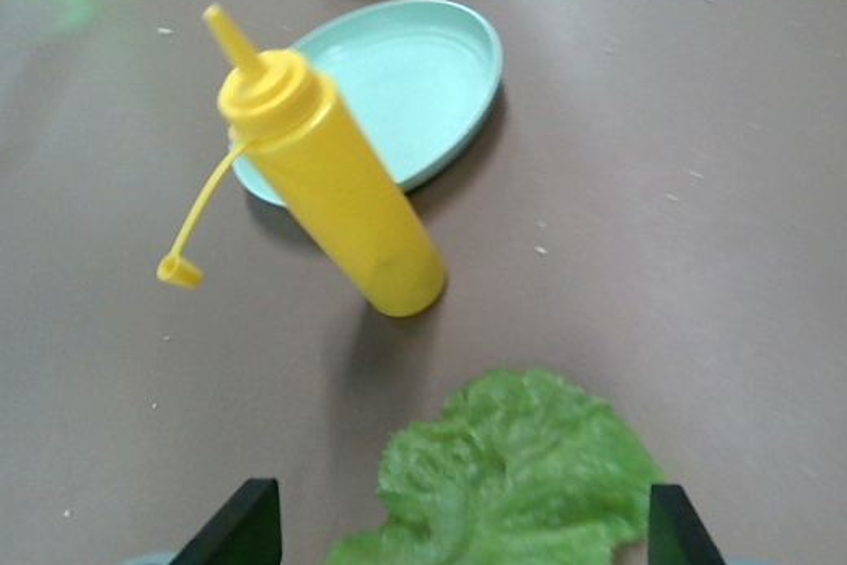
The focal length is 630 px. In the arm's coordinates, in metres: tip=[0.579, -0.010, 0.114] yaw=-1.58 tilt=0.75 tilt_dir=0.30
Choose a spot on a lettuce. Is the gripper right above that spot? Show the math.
Lettuce: pixel (494, 526)
Spot straight below the gripper: (553, 558)
Offset right in the picture ≈ -0.025 m
Offset up in the picture ≈ 0.015 m
Picture right, in the arm's axes = (cos(yaw), sin(yaw)) = (cos(-1.58), sin(-1.58)) = (-0.009, -1.000)
Picture up, in the arm's axes = (-sin(yaw), cos(yaw)) = (1.000, -0.009)
Move = offset right × picture right + offset up × picture up = -0.025 × (-0.009, -1.000) + 0.015 × (1.000, -0.009) = (0.015, 0.025) m
New position = tip + move = (0.579, -0.010) + (0.015, 0.025) = (0.594, 0.015) m
Length of the move = √(0.015² + 0.025²) = 0.029 m
Lined up (within 0.02 m)? 0.029 ≥ 0.02, so no
